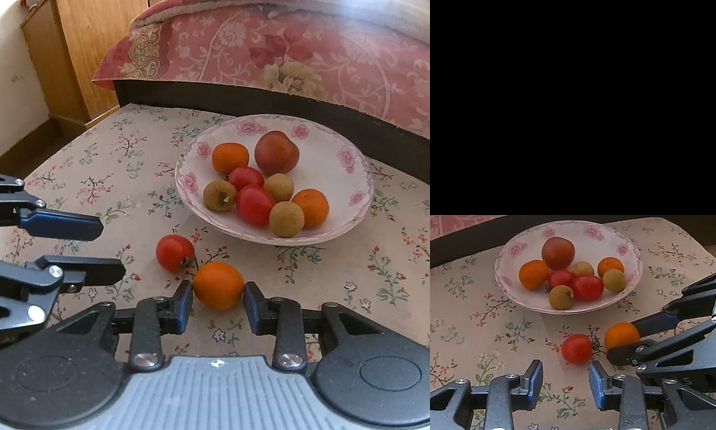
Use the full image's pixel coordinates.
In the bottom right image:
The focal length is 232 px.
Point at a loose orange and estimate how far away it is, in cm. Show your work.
Position in the image: (621, 335)
Opposite edges: (604, 339), (637, 329)
Span in the image = sqrt((637 - 604)**2 + (339 - 329)**2) = 34 px
True span ~ 3.3 cm
Distance from the camera = focal length * true span / span in the image = 232 * 3.3 / 34 = 22.5 cm
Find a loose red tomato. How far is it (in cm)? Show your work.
Position in the image: (576, 349)
Opposite edges: (560, 349), (592, 349)
Span in the image = 592 - 560 = 32 px
True span ~ 3.0 cm
Distance from the camera = focal length * true span / span in the image = 232 * 3.0 / 32 = 21.8 cm
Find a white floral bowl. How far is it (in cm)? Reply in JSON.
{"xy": [625, 249], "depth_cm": 29.6}
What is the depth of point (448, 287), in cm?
30.0
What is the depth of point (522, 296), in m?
0.26
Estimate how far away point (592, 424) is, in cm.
18.1
